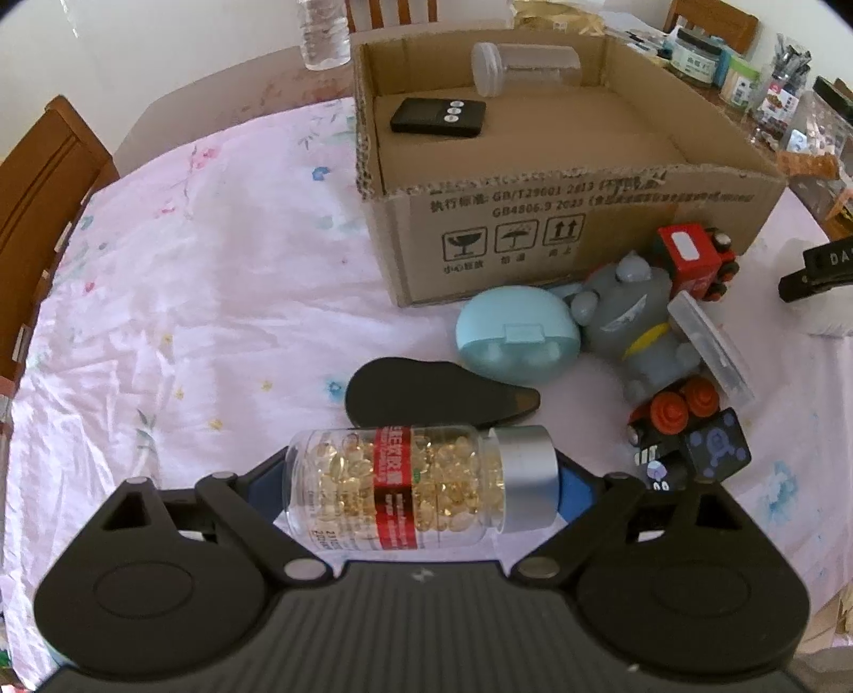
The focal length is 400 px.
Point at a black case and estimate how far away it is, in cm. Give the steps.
Location: (426, 392)
Edge pixels: (345, 392), (539, 393)
Size in the image = √((539 - 345)² + (393 - 392)²) = 194 px
Actual size ≈ 8.7 cm
Distance from the camera = focal length × actual size / size in the image = 400 × 8.7 / 194 = 17.9 cm
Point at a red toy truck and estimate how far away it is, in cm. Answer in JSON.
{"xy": [693, 262], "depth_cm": 15.7}
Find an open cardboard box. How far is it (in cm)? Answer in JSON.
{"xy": [533, 212], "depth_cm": 15.8}
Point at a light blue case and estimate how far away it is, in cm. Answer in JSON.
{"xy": [517, 335], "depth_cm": 17.2}
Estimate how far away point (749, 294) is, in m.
0.20
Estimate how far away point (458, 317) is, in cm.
20.4
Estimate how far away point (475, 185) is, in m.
0.14
